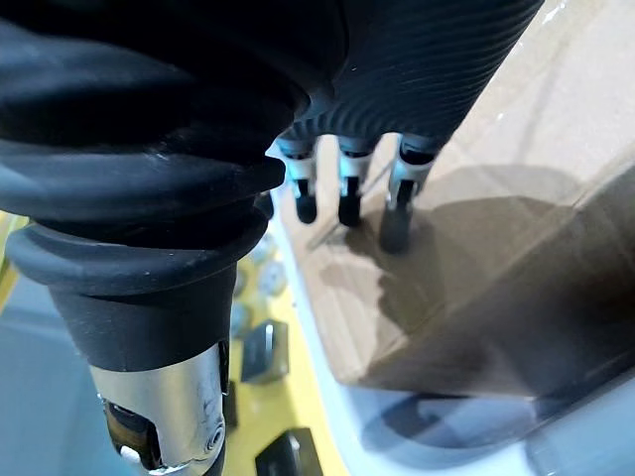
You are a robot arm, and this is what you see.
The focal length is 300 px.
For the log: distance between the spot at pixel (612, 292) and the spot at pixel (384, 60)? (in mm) 135 millimetres
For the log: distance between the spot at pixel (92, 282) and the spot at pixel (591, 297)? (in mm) 166 millimetres
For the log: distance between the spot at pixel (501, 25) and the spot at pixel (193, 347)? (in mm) 99 millimetres
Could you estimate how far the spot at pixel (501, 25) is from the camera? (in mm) 63 millimetres
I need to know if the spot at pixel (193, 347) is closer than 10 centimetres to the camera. yes
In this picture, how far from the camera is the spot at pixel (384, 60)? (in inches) 2.7 inches
